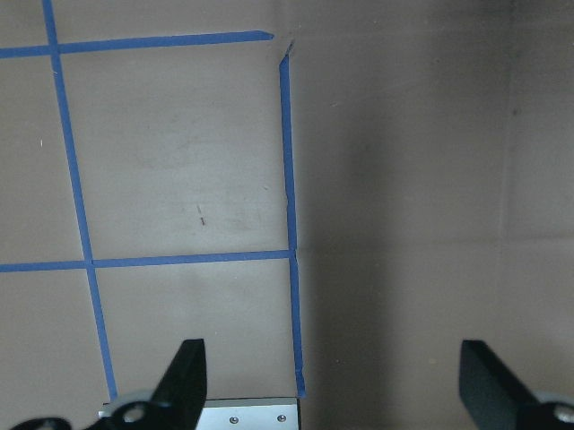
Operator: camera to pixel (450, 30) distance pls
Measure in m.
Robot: Somewhere near 0.428 meters.
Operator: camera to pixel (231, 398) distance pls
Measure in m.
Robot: Somewhere near 0.529 meters.
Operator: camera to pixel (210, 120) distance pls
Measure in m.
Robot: Somewhere near 0.451 meters.
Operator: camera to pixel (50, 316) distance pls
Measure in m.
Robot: Somewhere near 0.506 meters.
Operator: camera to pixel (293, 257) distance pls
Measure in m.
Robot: Somewhere near 0.485 meters.
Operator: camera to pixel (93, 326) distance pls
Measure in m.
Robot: Somewhere near 0.508 meters.
